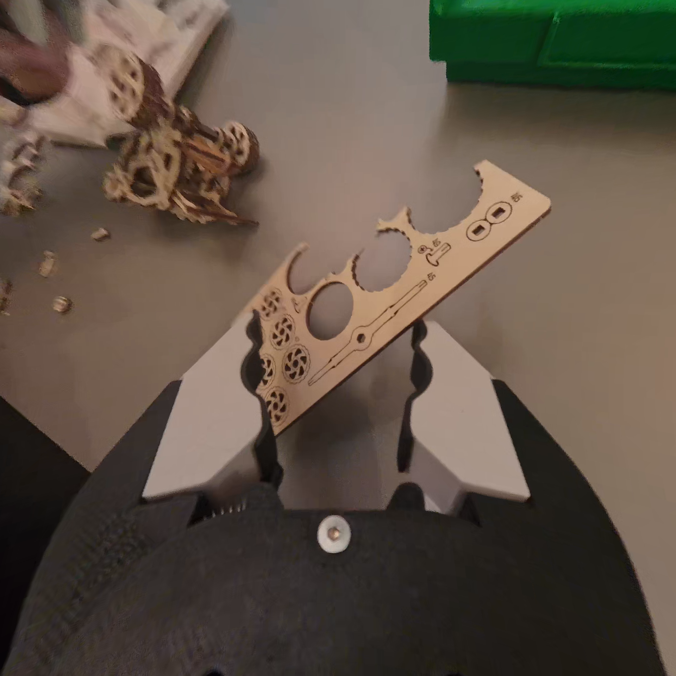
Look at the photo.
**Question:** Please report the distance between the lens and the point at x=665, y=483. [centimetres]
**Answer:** 13.2 centimetres

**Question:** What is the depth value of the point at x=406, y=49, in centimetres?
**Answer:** 21.9 centimetres

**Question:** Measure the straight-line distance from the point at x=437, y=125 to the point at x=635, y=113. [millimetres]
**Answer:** 112 millimetres

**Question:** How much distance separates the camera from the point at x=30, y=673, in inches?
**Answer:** 1.5 inches

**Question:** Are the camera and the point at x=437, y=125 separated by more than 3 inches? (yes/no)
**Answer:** yes

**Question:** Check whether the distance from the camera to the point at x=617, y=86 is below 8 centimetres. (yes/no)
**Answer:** no

